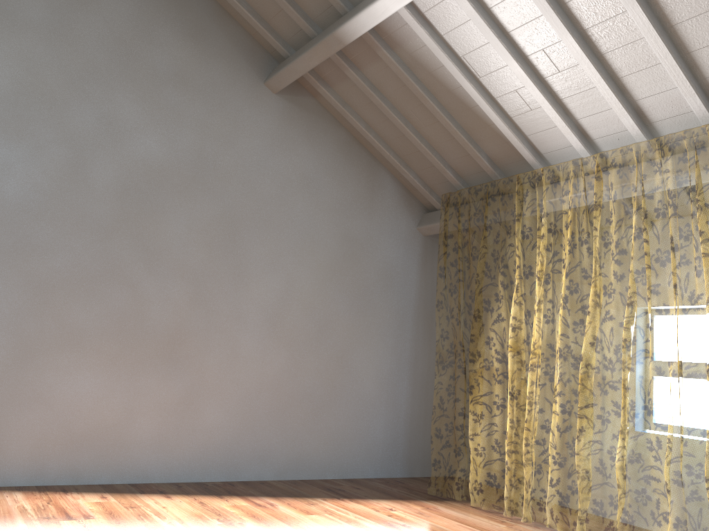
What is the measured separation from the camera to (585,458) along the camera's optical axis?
19097 millimetres

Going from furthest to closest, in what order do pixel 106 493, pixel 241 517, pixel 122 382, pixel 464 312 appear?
pixel 464 312 > pixel 122 382 > pixel 106 493 > pixel 241 517

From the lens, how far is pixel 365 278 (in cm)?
563

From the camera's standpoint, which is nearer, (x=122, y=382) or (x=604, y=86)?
(x=604, y=86)

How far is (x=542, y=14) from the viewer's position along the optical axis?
3.67 meters

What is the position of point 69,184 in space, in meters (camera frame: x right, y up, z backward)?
(-1.98, 0.56, -4.26)

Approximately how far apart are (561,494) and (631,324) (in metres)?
7.95

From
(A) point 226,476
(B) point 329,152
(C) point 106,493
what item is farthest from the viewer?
(B) point 329,152

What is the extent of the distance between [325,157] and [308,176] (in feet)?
0.89

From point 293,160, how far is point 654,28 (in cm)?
293

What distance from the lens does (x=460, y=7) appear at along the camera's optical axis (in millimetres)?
3967

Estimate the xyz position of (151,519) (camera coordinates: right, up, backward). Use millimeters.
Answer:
(-1137, -1424, -3436)

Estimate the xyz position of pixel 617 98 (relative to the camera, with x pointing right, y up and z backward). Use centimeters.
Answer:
(168, 107, -392)

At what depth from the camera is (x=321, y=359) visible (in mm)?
5289

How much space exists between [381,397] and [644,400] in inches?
325

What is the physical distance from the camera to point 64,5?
434 centimetres

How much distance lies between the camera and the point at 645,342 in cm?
1200

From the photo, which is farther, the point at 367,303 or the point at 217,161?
the point at 367,303

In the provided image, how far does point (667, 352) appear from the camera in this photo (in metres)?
10.6

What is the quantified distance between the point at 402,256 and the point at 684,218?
27.2 ft

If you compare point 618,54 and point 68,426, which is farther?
point 68,426

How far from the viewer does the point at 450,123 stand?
15.9ft

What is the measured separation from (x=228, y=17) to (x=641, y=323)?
403 inches
